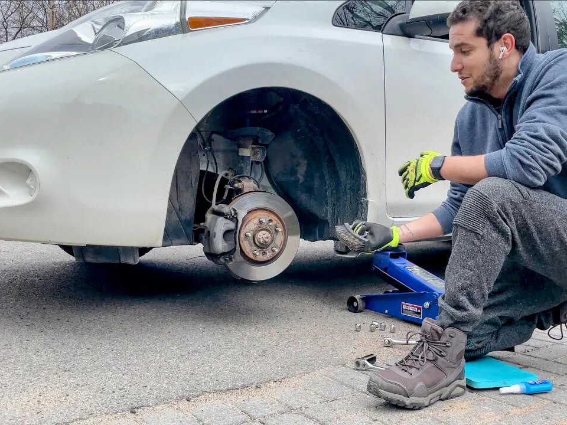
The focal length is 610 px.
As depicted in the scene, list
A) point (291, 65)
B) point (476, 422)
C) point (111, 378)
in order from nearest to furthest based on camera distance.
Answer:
point (476, 422) → point (111, 378) → point (291, 65)

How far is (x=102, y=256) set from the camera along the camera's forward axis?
2.57 meters

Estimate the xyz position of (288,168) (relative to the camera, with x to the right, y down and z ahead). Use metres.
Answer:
(0.02, -0.21, 2.88)

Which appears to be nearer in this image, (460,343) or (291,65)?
(460,343)

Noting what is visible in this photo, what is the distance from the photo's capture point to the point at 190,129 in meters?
2.34

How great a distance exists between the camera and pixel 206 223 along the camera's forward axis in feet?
8.42

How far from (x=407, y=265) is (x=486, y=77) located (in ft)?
3.55

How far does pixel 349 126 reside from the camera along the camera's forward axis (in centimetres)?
270

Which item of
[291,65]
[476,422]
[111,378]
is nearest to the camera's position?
[476,422]

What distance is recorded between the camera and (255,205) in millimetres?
2548

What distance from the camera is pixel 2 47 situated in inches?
105

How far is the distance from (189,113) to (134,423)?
44.9 inches

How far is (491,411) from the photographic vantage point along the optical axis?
1.71 meters

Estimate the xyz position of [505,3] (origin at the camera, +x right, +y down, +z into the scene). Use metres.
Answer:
(0.75, -0.70, 2.03)

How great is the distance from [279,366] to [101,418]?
26.3 inches

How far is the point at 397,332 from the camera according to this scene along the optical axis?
102 inches

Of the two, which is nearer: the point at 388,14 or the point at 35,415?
the point at 35,415

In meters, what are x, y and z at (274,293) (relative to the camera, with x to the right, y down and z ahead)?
(-0.05, 0.43, 3.24)

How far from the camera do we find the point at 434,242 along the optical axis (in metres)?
5.42

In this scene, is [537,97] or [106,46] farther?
[106,46]

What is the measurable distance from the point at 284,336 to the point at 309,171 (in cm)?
82

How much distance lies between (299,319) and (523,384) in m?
1.15

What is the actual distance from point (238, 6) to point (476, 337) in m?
1.58
